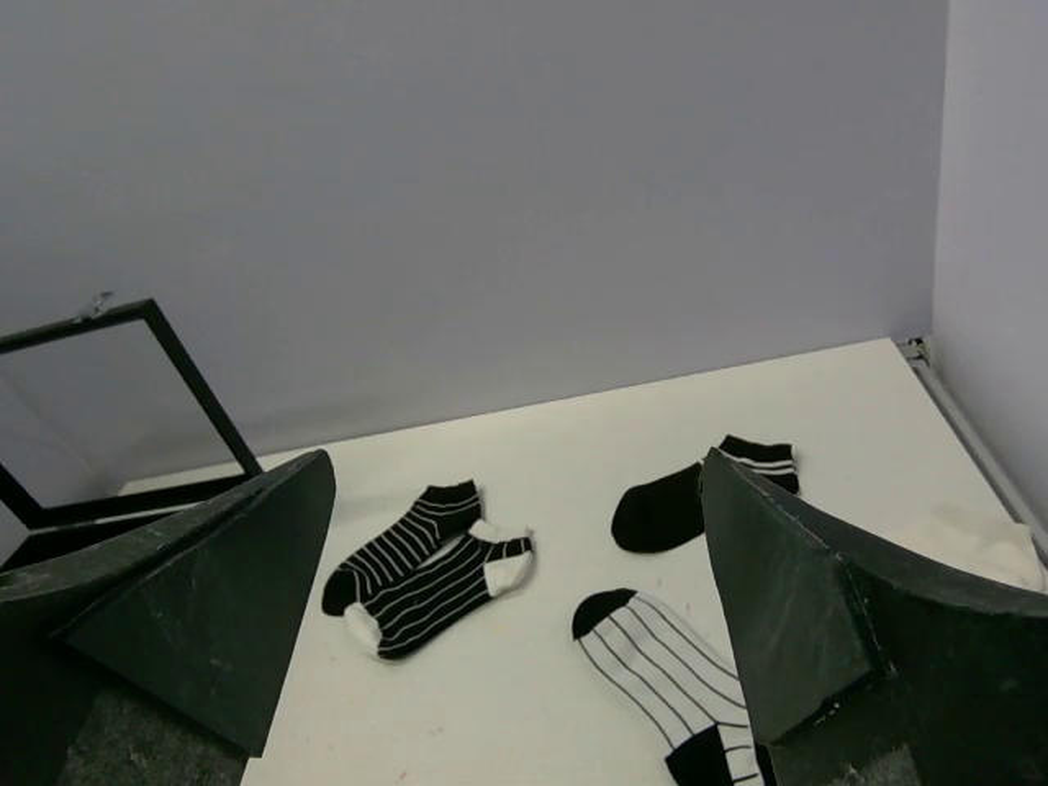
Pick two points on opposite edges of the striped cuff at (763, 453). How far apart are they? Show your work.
True size: about 7.4 cm
Endpoints: (732, 436), (797, 472)
Size in pixels = sqrt((797 - 732)^2 + (472 - 436)^2) = 74 px
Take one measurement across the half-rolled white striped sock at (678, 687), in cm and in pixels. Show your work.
True size: about 7.3 cm
Endpoints: (644, 712), (721, 657)
Size in pixels = sqrt((721 - 644)^2 + (712 - 657)^2) = 95 px
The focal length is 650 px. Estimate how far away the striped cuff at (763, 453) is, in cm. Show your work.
Depth = focal length * true size / size in pixels = 650 * 7.4 / 74 = 65.0 cm
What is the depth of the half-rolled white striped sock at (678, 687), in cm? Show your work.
Depth = focal length * true size / size in pixels = 650 * 7.3 / 95 = 49.9 cm
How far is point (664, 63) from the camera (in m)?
0.58
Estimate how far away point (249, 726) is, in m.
0.11
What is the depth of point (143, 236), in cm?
73.5
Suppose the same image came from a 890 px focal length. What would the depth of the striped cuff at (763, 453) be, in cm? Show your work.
Depth = focal length * true size / size in pixels = 890 * 7.4 / 74 = 89.0 cm
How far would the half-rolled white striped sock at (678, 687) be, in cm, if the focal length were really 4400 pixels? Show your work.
Depth = focal length * true size / size in pixels = 4400 * 7.3 / 95 = 338.1 cm
